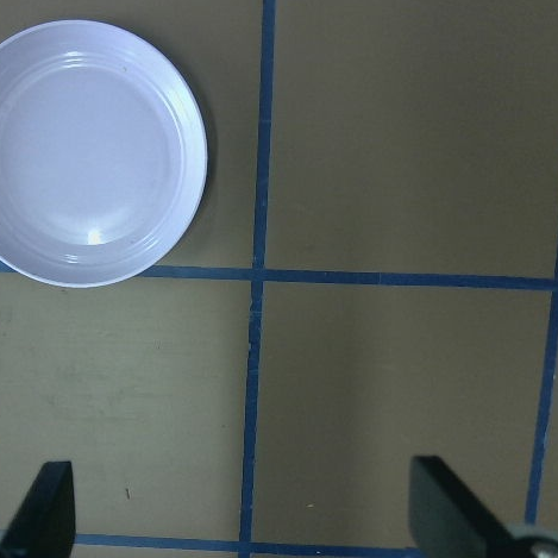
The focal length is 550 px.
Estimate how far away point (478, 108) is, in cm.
42.3
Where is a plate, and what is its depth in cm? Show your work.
Pixel: (76, 150)
Edges: (76, 20), (76, 286)
Span in pixels = 286 - 20 = 266 px
True span ~ 19.8 cm
Depth = focal length * true span / span in pixels = 550 * 19.8 / 266 = 40.9 cm
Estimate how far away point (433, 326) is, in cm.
44.4
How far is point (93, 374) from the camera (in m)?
0.461
